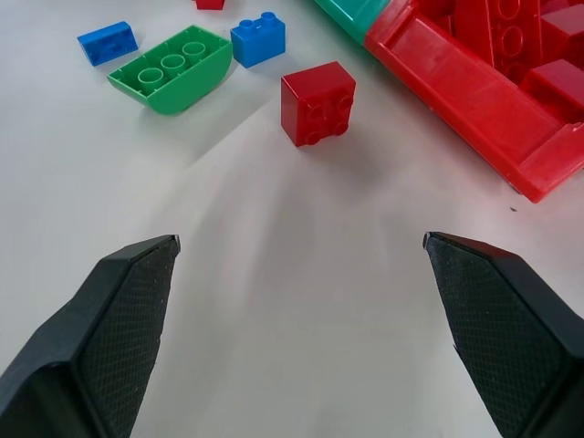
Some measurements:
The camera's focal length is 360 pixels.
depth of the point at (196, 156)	19.1 centimetres
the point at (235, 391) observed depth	12.7 centimetres
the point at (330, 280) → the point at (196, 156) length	9.7 centimetres
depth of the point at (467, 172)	18.3 centimetres
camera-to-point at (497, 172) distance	18.2 centimetres
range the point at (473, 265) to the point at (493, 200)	11.1 centimetres
